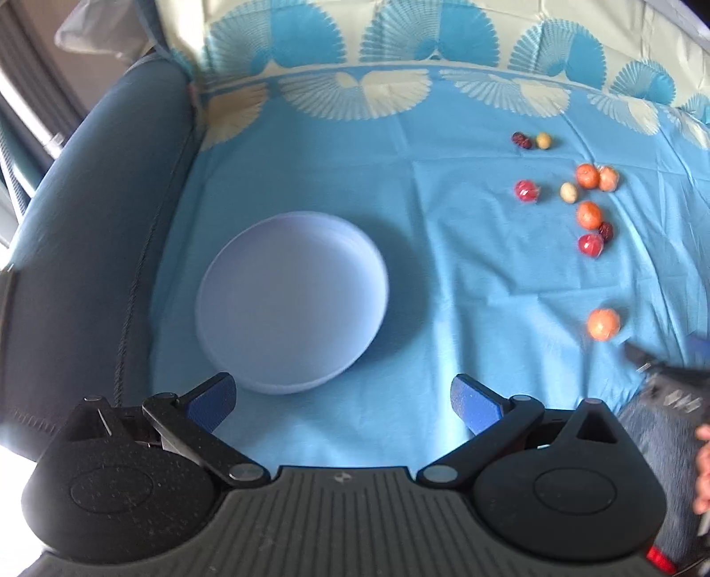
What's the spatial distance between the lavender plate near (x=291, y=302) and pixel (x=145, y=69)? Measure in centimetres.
49.3 cm
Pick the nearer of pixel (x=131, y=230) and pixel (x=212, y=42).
pixel (x=131, y=230)
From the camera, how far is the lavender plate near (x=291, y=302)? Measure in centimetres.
32.9 cm
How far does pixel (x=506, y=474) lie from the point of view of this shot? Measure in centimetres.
5.5 cm
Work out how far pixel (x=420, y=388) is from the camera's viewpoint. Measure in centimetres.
28.6 cm
